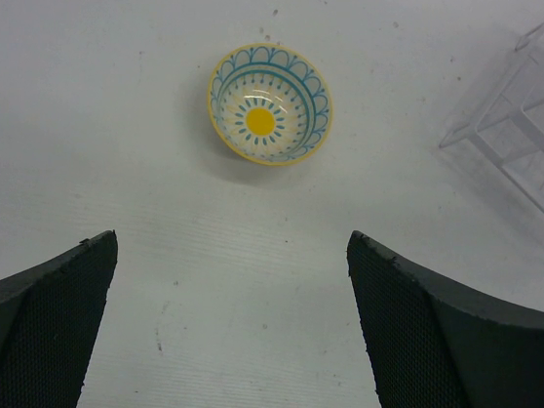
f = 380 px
How far do the fingertips need to slide left or right to match up with the dish rack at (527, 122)?
Answer: right: 273 millimeters
In the approach direction, what's the distance between the fingertips and the dish rack?
Answer: 205 millimeters
